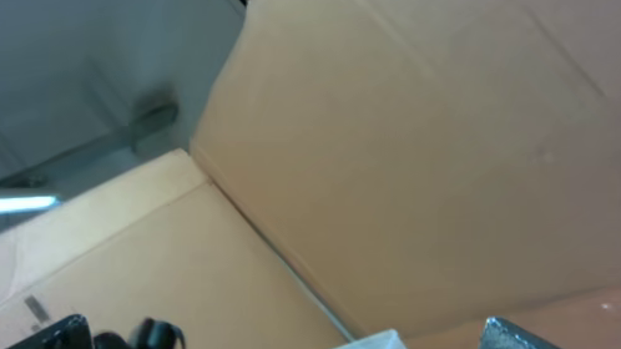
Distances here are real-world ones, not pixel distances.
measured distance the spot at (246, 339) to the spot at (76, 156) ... 2296 millimetres
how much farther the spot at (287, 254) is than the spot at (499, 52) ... 512 millimetres
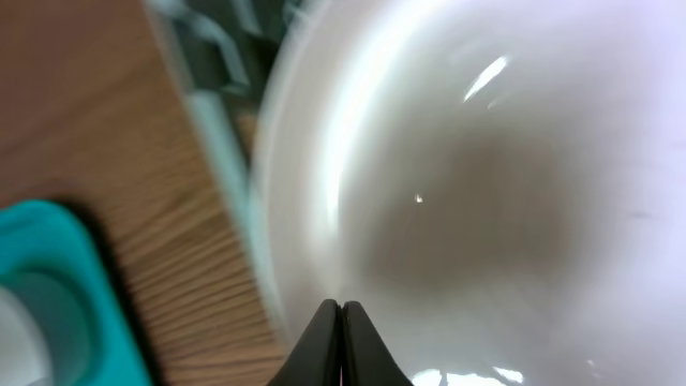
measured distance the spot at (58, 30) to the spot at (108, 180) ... 116 millimetres
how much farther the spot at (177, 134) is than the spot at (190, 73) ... 126 millimetres
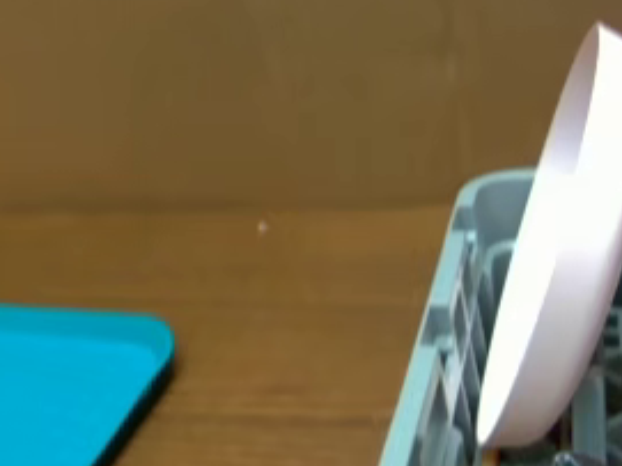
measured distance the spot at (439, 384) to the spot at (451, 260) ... 75 millimetres
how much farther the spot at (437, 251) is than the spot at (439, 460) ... 285 millimetres
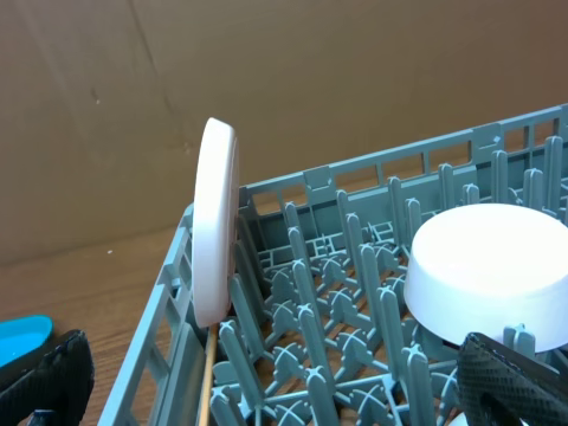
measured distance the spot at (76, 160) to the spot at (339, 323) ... 489 millimetres
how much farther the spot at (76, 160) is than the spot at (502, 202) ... 171 millimetres
